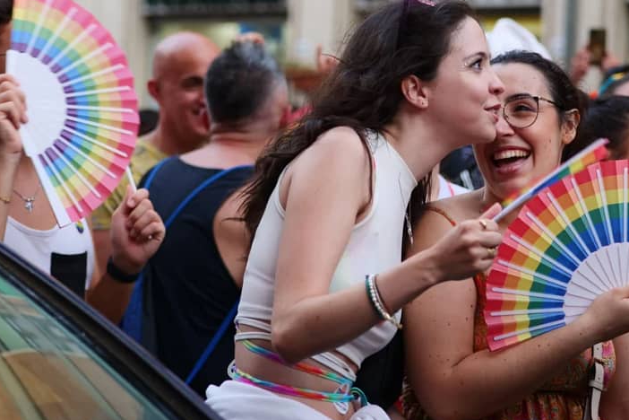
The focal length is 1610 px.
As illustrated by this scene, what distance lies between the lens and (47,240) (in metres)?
4.20

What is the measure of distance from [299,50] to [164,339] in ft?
44.8

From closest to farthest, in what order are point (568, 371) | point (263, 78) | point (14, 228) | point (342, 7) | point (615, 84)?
1. point (568, 371)
2. point (14, 228)
3. point (263, 78)
4. point (615, 84)
5. point (342, 7)

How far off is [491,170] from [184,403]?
5.06ft

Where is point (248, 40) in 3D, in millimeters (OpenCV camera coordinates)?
(-222, -570, 5440)

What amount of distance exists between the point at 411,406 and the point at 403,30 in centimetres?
84

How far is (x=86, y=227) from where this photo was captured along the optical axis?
4463 mm

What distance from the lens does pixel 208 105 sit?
16.6ft

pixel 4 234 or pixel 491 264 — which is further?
pixel 4 234

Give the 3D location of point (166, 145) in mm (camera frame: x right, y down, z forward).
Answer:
(-549, -239, 6023)

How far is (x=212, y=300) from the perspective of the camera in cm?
450

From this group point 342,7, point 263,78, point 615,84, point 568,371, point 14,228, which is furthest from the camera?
point 342,7

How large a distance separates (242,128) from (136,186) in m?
0.67

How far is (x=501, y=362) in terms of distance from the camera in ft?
10.9

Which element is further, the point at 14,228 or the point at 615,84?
the point at 615,84

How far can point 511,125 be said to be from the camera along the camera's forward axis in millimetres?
3888

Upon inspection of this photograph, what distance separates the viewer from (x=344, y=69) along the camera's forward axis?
346 centimetres

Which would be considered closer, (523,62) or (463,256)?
(463,256)

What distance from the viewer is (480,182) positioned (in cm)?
598

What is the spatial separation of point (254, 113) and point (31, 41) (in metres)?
0.98

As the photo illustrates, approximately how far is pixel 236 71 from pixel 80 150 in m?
0.92

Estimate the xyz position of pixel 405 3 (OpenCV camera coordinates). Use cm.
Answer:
(20, -45, 347)

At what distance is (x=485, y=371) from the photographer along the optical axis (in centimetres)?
334
